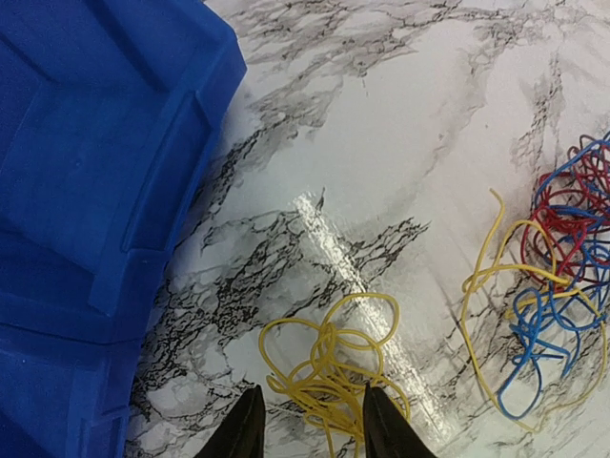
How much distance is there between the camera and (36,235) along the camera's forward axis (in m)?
0.174

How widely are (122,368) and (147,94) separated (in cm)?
17.1

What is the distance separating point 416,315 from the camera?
0.505 ft

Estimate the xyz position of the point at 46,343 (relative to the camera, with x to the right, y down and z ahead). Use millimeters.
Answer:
(-97, 40, 86)

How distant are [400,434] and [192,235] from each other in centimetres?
14.5

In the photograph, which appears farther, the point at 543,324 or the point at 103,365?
the point at 543,324

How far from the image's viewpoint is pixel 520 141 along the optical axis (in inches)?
6.58

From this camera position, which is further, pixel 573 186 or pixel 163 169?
pixel 573 186

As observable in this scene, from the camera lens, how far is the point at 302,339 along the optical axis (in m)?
0.156

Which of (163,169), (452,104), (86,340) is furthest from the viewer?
(452,104)

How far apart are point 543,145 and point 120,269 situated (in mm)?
243

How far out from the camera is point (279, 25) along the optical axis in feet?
0.637

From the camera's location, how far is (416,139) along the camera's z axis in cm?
17.1

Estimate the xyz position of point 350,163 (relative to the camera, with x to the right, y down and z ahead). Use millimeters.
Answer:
(21, -39, 171)

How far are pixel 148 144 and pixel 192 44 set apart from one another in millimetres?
55

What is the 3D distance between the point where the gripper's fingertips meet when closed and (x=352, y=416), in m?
0.069

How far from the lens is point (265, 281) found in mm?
162

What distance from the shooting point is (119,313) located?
0.113 m

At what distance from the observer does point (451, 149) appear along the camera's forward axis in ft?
0.554

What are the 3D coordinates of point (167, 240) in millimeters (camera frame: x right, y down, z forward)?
(-68, 3, 141)

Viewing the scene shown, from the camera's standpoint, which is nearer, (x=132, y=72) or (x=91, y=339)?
(x=91, y=339)

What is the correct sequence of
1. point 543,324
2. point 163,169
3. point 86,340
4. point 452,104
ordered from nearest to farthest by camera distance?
point 86,340 < point 163,169 < point 543,324 < point 452,104

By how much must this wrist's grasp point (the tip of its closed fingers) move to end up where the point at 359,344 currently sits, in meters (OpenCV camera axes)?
(0.023, 0.002, 0.060)

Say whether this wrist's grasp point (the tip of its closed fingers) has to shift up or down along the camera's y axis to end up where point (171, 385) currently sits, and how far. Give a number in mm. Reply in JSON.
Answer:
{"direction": "down", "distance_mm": 31}

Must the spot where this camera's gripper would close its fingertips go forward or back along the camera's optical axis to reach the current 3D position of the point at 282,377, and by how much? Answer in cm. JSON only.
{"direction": "forward", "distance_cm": 6.0}

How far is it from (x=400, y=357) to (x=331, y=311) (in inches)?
1.70

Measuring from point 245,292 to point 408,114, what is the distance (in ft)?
0.446
